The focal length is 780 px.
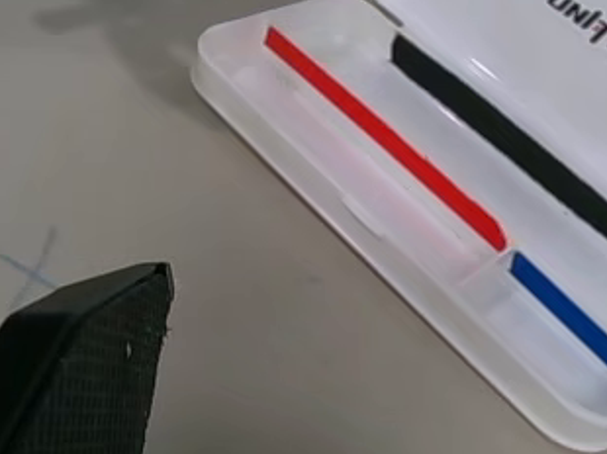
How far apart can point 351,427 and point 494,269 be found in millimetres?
76

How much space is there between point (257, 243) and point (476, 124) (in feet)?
0.354

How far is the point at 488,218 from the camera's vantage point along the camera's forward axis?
26.1 cm

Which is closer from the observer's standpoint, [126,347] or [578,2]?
[126,347]

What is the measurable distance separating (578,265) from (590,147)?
0.162 feet

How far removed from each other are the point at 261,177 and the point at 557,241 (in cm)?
10.8

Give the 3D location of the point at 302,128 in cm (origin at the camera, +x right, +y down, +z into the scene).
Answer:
(0.0, -3.7, 29.4)

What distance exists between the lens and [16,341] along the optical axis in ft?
0.245

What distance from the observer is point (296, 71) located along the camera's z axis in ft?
0.990

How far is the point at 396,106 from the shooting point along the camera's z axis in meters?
0.309

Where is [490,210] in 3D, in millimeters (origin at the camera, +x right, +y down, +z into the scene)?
(68, -6, 278)

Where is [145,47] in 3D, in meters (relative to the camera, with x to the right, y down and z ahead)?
(-0.062, -0.071, 0.314)

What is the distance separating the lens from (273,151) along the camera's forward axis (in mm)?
274

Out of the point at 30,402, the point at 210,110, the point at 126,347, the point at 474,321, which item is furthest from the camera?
the point at 210,110

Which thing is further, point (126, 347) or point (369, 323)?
point (369, 323)

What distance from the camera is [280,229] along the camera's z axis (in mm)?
262

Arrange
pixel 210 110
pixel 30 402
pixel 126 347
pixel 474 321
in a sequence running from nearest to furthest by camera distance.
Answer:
pixel 30 402, pixel 126 347, pixel 474 321, pixel 210 110

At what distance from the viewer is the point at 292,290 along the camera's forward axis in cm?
24.5

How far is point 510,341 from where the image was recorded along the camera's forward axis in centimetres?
23.9

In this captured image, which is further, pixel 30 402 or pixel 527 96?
pixel 527 96

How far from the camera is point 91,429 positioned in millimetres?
77

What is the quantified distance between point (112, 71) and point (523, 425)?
0.196 m

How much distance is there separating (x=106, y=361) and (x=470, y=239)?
198mm
